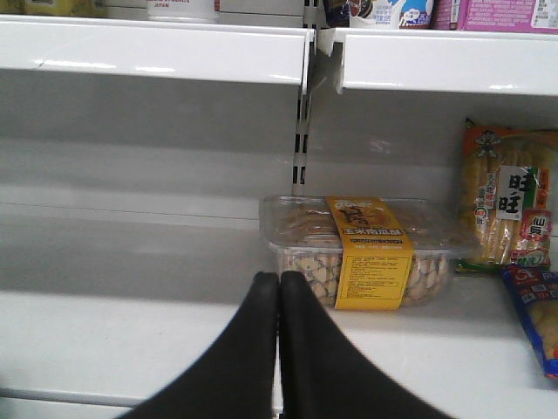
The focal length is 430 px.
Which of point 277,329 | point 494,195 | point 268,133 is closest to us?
point 277,329

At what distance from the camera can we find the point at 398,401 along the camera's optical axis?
6.2cm

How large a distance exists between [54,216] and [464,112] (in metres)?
0.642

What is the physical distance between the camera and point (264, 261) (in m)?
0.596

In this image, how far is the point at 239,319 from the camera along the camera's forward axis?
0.090m

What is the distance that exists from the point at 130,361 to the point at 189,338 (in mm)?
60

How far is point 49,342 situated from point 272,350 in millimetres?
432

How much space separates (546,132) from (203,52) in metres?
0.512

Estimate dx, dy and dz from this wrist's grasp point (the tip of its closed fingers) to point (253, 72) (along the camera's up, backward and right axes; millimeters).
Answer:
(102, -137, -15)

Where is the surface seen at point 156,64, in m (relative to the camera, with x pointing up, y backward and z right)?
(0.078, -0.259, -0.073)

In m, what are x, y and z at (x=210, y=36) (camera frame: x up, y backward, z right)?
(0.094, -0.256, -0.040)

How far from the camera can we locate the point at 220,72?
25.8 centimetres

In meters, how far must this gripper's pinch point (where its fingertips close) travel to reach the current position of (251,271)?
0.458

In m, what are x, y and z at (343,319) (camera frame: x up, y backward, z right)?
(-0.138, -0.479, 0.070)

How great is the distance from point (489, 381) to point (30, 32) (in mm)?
460

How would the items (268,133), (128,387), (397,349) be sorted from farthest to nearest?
(268,133) → (397,349) → (128,387)

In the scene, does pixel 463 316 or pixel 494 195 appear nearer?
pixel 463 316

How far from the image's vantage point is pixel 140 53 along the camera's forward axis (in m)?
0.258

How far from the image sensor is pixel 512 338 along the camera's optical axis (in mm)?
464

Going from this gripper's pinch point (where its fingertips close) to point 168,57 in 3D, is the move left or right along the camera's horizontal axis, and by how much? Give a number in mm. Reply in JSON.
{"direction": "left", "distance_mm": 66}

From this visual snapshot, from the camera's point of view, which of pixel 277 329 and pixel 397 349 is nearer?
pixel 277 329

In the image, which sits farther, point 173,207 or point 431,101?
point 173,207

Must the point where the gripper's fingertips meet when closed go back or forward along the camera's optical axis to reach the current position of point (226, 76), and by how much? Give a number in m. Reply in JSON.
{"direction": "forward", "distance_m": 0.137}

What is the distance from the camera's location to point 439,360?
0.427m

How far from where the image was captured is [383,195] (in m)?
0.658

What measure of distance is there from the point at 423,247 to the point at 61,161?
0.541 meters

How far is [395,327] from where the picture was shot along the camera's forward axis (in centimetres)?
47.1
